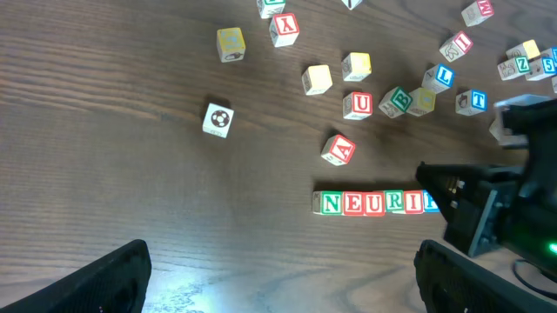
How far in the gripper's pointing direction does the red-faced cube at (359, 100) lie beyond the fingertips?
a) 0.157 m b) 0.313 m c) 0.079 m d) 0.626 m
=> b
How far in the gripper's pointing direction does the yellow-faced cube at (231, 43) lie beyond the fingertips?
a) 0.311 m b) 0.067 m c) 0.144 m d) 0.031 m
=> a
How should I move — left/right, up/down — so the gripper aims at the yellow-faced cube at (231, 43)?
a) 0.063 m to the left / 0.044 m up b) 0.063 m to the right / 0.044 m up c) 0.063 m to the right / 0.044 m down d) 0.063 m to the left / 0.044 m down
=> a
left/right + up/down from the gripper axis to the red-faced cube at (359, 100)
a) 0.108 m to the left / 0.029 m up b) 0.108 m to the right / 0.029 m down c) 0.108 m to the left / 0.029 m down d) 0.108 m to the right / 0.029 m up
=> b
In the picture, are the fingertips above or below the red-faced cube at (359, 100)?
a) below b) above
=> a
